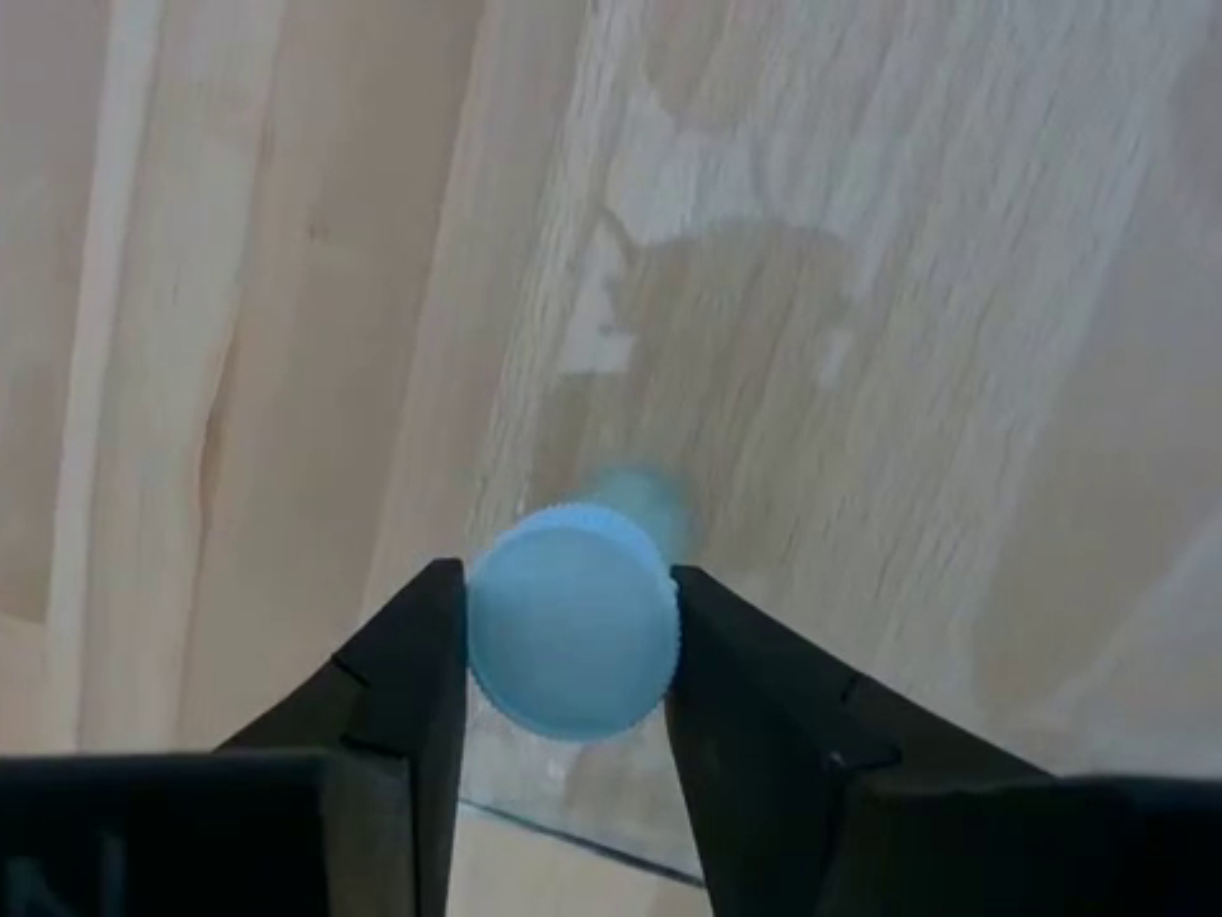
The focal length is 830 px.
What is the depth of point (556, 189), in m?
0.143
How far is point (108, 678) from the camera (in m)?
0.237
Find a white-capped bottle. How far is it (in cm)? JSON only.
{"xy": [568, 620], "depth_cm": 8.9}
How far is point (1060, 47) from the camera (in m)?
0.123
